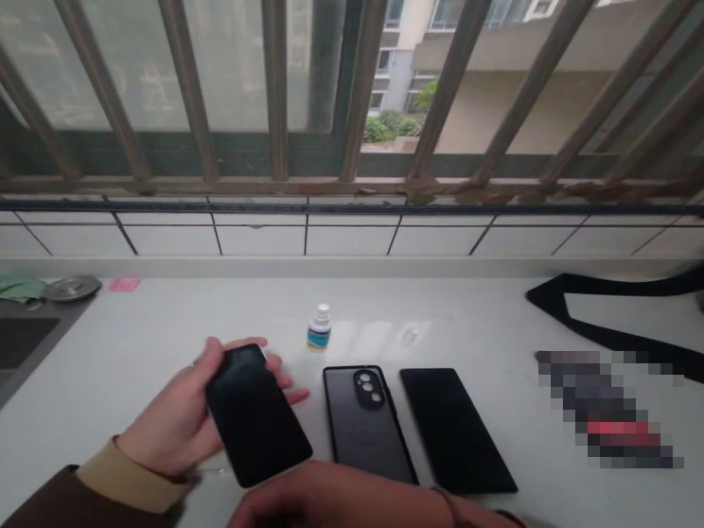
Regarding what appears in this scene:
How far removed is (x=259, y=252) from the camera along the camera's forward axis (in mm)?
522

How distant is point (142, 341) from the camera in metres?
0.48

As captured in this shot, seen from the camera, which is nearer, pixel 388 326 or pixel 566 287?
pixel 388 326

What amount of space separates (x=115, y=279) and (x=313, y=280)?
35.9cm

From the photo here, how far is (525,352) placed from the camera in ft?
1.56

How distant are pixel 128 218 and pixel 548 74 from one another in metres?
0.59

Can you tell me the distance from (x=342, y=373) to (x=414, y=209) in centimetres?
34.1

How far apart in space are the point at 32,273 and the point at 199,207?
339 millimetres

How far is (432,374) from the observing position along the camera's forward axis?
40.0 cm

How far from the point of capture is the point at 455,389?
15.16 inches

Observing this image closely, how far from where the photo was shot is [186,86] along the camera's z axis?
355 mm

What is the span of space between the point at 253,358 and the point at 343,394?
0.477 feet

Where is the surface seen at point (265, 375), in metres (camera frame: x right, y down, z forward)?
(-0.084, 0.145, 0.272)

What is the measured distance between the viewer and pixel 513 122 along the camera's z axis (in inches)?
17.87

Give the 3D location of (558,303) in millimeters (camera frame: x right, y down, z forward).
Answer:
(345, 95, 589)

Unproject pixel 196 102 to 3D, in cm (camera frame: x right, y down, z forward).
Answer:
(-18.8, -25.8, 36.4)

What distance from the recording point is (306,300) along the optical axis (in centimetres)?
52.3

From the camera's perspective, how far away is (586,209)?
564mm

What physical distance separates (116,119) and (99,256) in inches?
11.34
